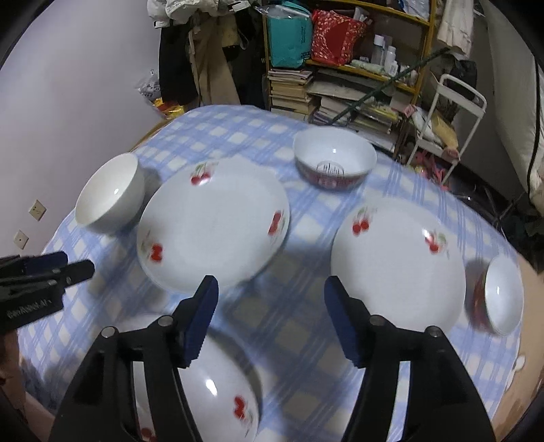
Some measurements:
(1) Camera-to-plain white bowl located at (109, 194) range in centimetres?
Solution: Close to 28.0 cm.
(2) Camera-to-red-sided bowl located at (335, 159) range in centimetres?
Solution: Close to 30.2 cm.
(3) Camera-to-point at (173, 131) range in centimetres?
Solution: Close to 40.8 cm.
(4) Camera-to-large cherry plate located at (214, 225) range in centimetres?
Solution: Close to 25.5 cm.
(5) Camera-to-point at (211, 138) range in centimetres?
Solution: Close to 36.2 cm.
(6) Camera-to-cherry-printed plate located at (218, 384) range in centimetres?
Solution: Close to 15.6 cm.
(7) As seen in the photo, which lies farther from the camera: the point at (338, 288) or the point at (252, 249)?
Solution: The point at (252, 249) is further away.
